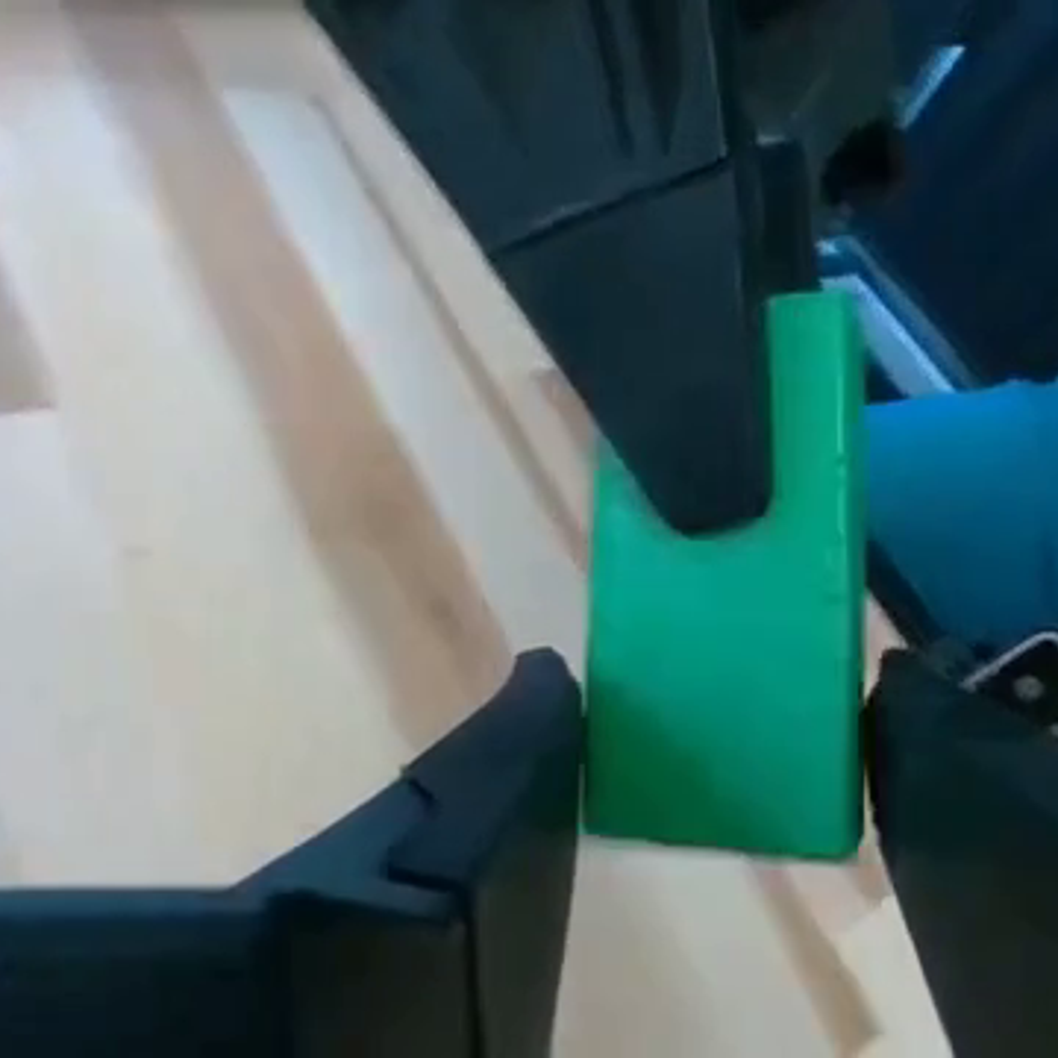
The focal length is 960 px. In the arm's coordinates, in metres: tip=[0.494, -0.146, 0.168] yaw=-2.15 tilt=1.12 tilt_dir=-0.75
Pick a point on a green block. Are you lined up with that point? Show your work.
Green block: at (718, 771)
Spot straight below the gripper: (719, 704)
Offset right in the picture: about -0.003 m
Offset up in the picture: about -0.012 m
Picture right, in the arm's axes = (cos(yaw), sin(yaw)) = (cos(-2.15), sin(-2.15)) = (-0.547, -0.837)
Picture up, in the arm's axes = (-sin(yaw), cos(yaw)) = (0.837, -0.547)
Move = offset right * picture right + offset up * picture up = -0.003 * (-0.547, -0.837) + (-0.012) * (0.837, -0.547) = (-0.008, 0.009) m
Goal = tip + move = (0.494, -0.146) + (-0.008, 0.009) = (0.486, -0.137) m
Distance to move = sqrt((-0.008)^2 + 0.009^2) = 0.012 m
Lined up (within 0.02 m)? 0.012 < 0.02, so yes
